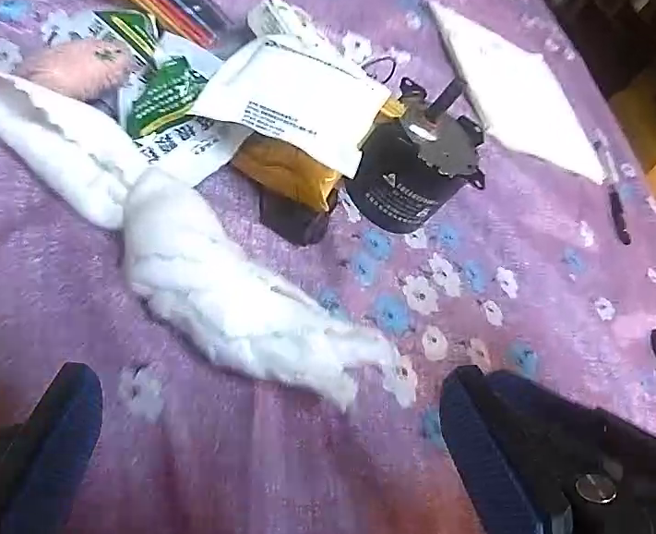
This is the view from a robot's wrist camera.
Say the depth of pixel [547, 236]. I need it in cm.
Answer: around 40.6 cm
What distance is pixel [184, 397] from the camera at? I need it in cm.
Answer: around 20.7 cm
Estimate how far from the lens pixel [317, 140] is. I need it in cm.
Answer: around 24.4 cm
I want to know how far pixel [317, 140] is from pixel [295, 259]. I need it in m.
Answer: around 0.058 m
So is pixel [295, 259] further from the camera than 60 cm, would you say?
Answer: no
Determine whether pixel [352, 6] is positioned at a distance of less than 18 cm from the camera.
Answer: no
